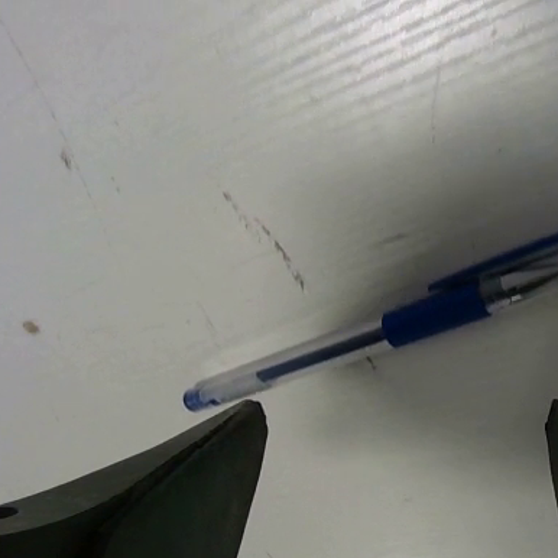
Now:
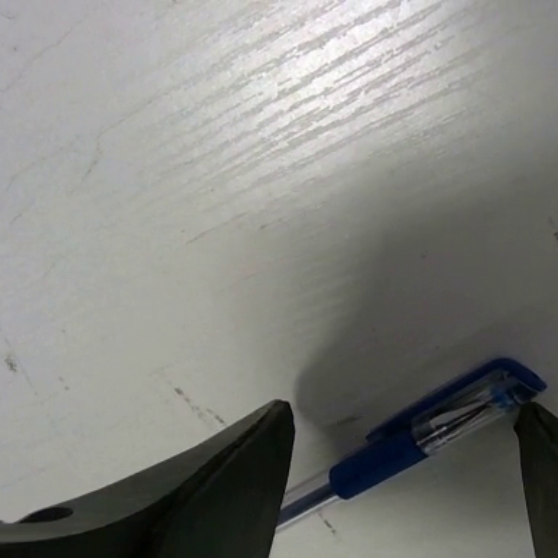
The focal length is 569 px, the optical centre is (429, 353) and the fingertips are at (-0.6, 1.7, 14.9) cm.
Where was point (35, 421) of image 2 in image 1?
[88, 226]
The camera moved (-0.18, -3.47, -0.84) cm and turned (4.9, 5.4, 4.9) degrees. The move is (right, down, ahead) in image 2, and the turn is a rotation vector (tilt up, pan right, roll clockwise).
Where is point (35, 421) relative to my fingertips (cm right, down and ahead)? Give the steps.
In image 1: (88, 226)
Lens distortion: small
Corrected for the turn = (88, 226) rotated by (-4.9, -5.4, -4.9) degrees = (8, 303)
Parallax in y = 303 - 421 = -118 px
Pixels from centre = 303 - 353 = -50 px
Depth = (focal length · move down - pixels from centre · move ahead) / parallax = (569 · (-3.47) - (-50) · (-0.84)) / (-118) = (-1974.43 - 42) / (-118) = -2016.43 / (-118) = 17.1 cm
Right of the camera ≈ -12.1 cm
Down from the camera ≈ 2.0 cm
From the fingertips = (right, down, depth) - fingertips = (-12.1, 2.0, 17.1) - (-0.6, 1.7, 14.9) = (-11.5, 0.3, 2.2) cm
Between the fingers? no
